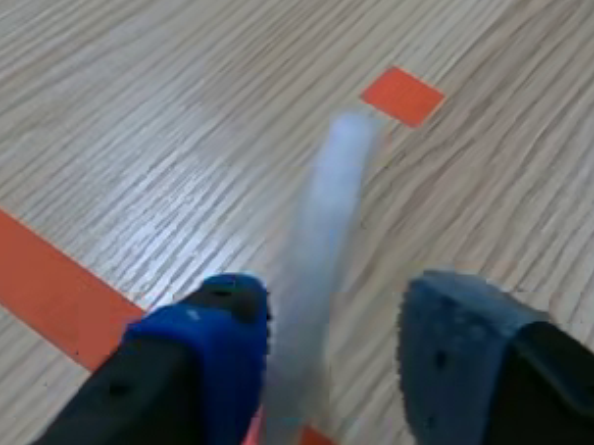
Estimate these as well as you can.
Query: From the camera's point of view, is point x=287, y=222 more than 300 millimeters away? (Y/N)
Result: N
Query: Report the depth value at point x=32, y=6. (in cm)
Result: Point x=32, y=6 sits about 24.5 centimeters away.
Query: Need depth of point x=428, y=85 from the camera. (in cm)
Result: Point x=428, y=85 sits about 23.8 centimeters away.
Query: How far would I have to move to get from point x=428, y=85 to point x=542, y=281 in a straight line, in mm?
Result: 74 millimeters
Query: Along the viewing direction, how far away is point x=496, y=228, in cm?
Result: About 20.6 centimeters from the camera.
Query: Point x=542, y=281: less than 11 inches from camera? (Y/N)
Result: Y
